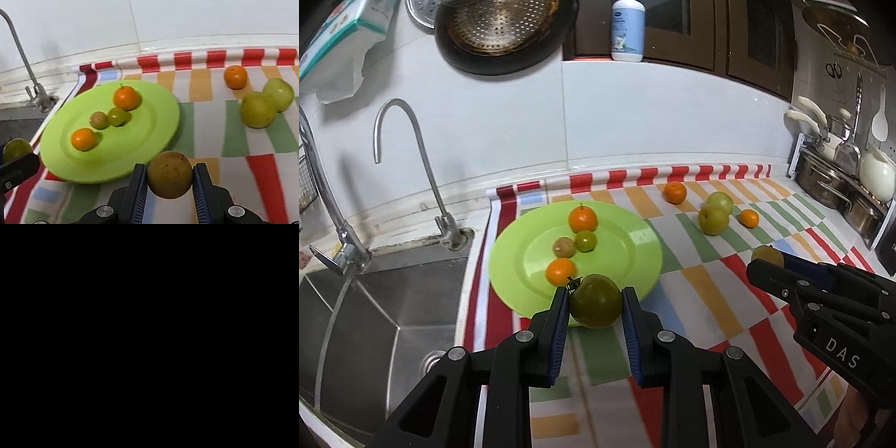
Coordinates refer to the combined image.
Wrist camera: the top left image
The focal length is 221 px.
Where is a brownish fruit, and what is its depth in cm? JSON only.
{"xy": [170, 174], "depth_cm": 10.6}
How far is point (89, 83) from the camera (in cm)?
46.5
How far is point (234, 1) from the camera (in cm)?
36.4
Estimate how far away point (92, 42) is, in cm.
44.4
